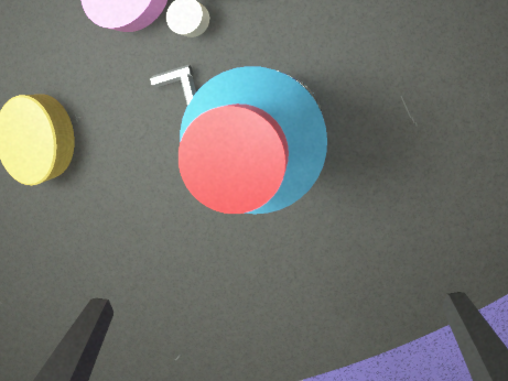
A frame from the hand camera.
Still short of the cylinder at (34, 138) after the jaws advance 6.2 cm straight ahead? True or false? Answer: True
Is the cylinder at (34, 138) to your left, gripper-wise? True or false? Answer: True
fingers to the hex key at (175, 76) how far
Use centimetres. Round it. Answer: 15 cm
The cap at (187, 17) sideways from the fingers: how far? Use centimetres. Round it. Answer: 5 cm left
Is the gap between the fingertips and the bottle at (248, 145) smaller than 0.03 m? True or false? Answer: False
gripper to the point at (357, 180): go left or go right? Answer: Right
